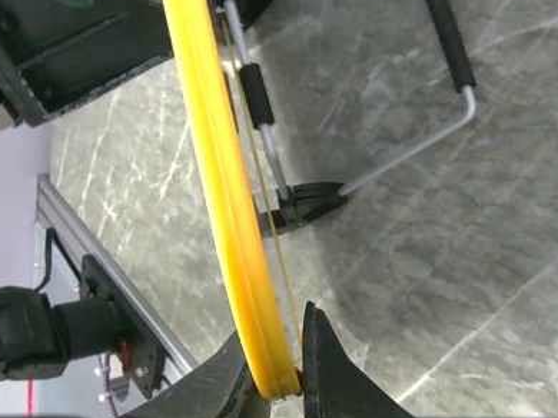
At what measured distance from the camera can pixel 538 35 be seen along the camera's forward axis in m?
0.247

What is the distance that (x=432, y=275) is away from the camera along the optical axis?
300mm

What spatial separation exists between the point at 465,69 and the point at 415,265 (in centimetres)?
10.6

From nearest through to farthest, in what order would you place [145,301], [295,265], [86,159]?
1. [295,265]
2. [145,301]
3. [86,159]

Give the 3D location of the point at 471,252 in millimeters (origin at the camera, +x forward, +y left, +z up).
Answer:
(280, -98, -22)

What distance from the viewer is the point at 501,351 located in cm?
27.0

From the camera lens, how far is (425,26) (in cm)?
29.3

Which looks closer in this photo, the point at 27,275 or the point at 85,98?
the point at 85,98

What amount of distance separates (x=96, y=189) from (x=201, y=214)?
0.761ft

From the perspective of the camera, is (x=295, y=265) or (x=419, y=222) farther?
(x=295, y=265)

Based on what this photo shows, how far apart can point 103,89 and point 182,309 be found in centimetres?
30.9

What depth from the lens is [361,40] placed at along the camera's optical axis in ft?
1.077

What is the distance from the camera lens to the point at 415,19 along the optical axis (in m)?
0.297

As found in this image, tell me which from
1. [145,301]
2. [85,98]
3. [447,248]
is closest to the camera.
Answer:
[85,98]

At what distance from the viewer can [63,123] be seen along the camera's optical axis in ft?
2.390

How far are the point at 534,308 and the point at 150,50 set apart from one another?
209mm

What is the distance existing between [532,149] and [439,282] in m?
0.085

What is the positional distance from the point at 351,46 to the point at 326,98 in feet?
0.114

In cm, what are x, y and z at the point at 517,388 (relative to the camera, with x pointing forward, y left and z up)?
(26.4, -11.7, -8.8)

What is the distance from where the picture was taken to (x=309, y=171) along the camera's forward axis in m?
0.371

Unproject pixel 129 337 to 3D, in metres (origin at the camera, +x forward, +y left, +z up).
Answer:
(0.600, 0.159, -0.137)

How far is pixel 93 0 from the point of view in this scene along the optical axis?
0.237 metres
